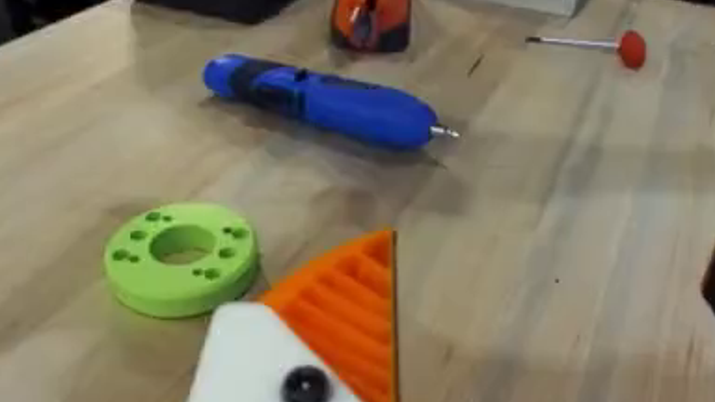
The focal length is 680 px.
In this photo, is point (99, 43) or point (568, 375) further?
point (99, 43)

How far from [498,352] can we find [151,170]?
290mm

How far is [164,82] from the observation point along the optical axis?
629 millimetres

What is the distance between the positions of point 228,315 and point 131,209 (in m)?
0.35

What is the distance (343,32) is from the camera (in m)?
0.68

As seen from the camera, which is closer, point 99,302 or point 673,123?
point 99,302

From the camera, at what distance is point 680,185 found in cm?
51.7

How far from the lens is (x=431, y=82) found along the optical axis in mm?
650

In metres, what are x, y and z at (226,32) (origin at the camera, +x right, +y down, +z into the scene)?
(-0.137, -0.177, 0.731)

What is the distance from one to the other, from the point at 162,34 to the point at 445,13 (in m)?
0.32

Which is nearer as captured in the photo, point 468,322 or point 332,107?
point 468,322

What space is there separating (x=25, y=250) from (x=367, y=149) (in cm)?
25.4

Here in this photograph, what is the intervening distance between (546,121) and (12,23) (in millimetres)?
2340

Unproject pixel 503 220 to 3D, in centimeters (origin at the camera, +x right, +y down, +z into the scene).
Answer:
(10.4, 1.4, 47.4)

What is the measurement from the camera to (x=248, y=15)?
2.427 feet

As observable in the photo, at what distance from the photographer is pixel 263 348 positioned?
14.1 cm

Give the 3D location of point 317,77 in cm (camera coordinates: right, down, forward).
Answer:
(-3.2, -10.0, 55.6)

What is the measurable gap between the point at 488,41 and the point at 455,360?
1.512ft

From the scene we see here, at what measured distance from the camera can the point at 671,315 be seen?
400 mm

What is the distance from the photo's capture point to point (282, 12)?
782mm

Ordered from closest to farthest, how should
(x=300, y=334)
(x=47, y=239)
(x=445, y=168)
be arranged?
1. (x=300, y=334)
2. (x=47, y=239)
3. (x=445, y=168)

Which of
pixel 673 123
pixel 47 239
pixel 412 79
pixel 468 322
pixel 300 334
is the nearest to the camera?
pixel 300 334

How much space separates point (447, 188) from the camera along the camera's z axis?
1.657 ft
